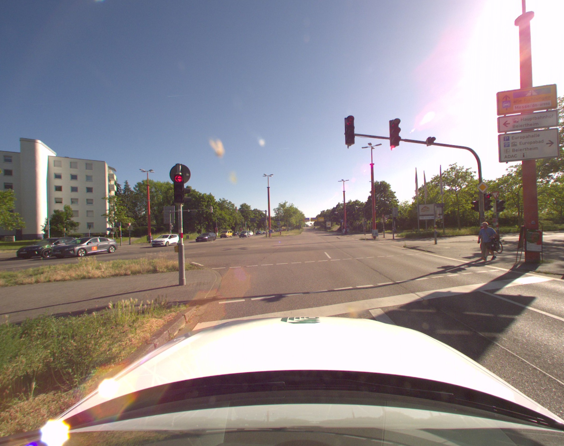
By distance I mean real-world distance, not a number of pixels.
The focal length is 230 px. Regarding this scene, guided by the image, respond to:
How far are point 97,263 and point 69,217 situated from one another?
4965 centimetres

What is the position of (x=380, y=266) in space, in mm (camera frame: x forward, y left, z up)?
(9064, -3959, -1721)

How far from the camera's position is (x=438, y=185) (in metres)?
36.1

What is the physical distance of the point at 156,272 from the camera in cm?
953

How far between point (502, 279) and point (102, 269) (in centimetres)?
1379

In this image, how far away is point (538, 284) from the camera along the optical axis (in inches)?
220

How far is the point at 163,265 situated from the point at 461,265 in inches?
478

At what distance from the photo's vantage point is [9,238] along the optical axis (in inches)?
1819

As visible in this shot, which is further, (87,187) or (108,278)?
(87,187)

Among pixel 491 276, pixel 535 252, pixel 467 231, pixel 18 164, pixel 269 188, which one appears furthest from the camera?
pixel 18 164

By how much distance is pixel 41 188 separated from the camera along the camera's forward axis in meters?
52.5

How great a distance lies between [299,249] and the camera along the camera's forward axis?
17.6 m

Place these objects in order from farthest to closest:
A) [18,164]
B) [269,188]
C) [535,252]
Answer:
1. [18,164]
2. [269,188]
3. [535,252]

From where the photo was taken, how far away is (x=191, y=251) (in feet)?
59.8

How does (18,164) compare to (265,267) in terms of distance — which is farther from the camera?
(18,164)

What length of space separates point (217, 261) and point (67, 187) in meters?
64.7

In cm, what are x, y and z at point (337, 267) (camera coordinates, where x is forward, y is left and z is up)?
(941, -229, -178)

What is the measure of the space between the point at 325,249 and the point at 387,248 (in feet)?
15.1

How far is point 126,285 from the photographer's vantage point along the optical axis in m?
7.29

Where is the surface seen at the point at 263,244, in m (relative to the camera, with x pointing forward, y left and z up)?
(24.79, 1.88, -2.23)

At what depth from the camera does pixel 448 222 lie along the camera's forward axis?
66.2 metres

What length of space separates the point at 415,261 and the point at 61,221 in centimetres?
5865

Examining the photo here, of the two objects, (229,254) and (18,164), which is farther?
(18,164)
